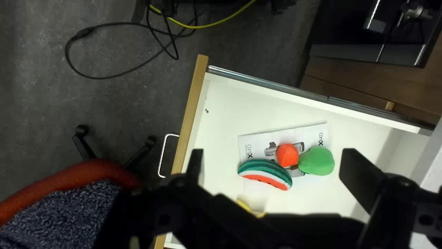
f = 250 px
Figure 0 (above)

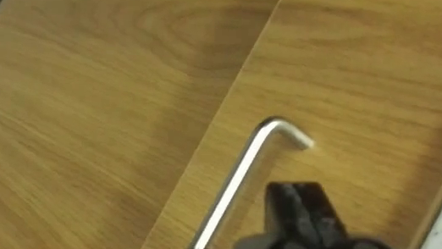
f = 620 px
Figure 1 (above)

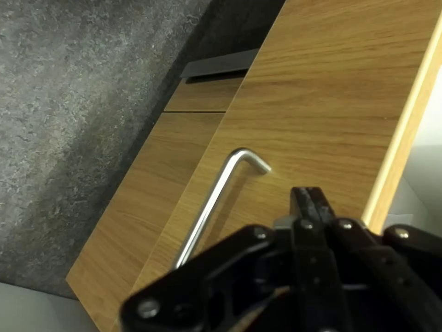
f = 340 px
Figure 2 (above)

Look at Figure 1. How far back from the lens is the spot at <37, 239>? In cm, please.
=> 47.9 cm
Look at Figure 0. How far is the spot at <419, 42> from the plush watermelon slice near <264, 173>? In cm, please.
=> 43.2 cm
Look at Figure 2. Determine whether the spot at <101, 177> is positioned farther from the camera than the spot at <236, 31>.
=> yes
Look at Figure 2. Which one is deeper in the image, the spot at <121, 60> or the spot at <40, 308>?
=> the spot at <121, 60>
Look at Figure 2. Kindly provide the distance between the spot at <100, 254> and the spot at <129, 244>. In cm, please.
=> 10.5 cm
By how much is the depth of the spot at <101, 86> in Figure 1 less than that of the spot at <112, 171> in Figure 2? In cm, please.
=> 41.9 cm
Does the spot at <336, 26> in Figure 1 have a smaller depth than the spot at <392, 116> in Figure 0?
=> yes
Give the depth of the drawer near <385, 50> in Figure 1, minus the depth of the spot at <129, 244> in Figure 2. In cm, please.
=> -37.5 cm
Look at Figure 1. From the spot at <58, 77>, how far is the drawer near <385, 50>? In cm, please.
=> 36.9 cm
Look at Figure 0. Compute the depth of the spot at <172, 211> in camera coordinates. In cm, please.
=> 11.4 cm
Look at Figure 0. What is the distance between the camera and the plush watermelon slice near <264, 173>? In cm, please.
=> 55.9 cm
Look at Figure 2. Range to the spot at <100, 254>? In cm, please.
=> 73.6 cm
